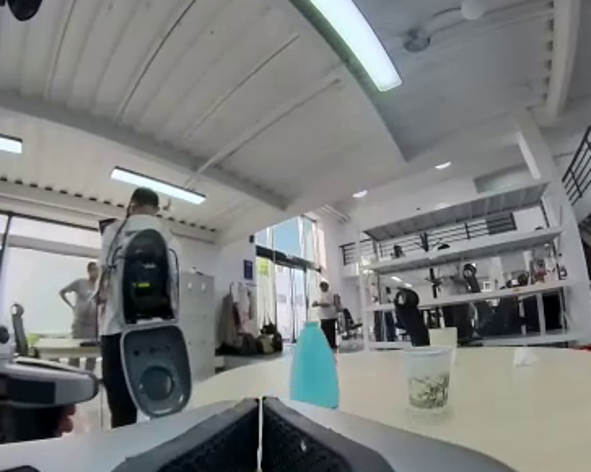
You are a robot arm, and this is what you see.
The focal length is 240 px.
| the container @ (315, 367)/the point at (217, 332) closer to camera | the container @ (315, 367) |
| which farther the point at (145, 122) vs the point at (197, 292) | the point at (197, 292) |
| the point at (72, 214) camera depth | 314 cm |
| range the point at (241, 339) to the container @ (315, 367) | 469 cm |
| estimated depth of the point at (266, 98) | 223 cm |
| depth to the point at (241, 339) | 452 cm |
